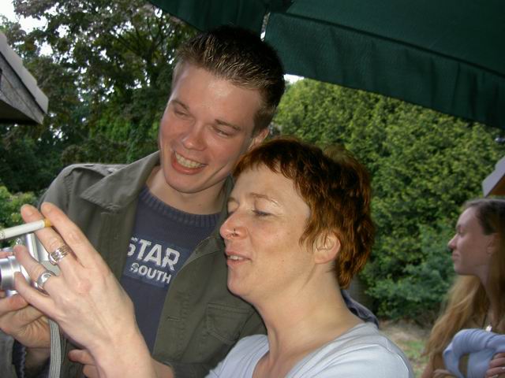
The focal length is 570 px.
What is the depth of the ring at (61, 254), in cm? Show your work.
Edge pixels: (49, 262), (68, 246)
True span ≈ 2.4 cm
Apparent span = √((68 − 49)² + (262 − 246)²) = 25 px
Distance from the camera = focal length × true span ÷ apparent span = 570 × 2.4 ÷ 25 = 54.7 cm
